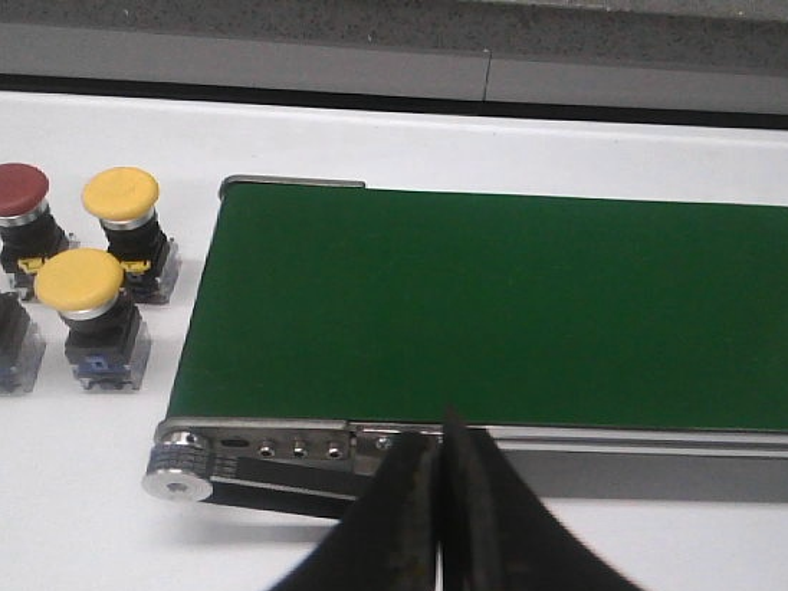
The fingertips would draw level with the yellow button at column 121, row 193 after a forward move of 11.0 inches.
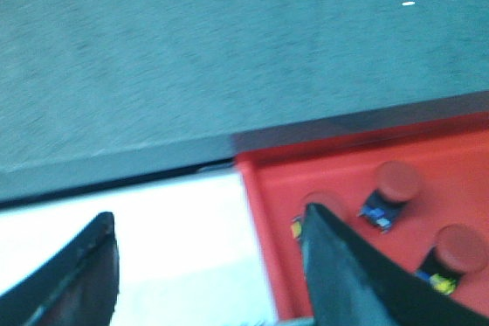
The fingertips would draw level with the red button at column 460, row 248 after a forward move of 6.2 inches.
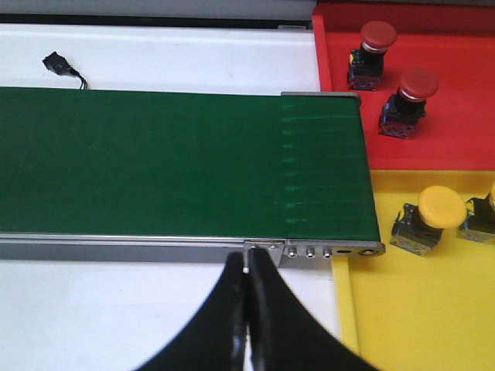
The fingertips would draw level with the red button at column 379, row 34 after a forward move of 12.9 inches.
